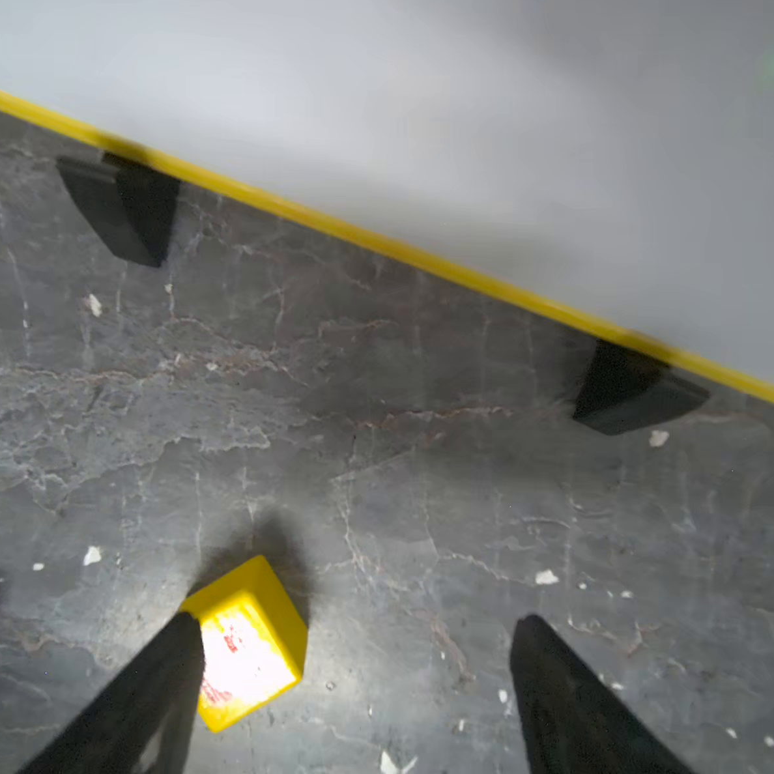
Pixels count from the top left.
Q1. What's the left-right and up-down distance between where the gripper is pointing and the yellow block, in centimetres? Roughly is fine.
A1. 3 cm to the left and 2 cm down.

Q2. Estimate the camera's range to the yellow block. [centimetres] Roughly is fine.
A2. 11 cm.

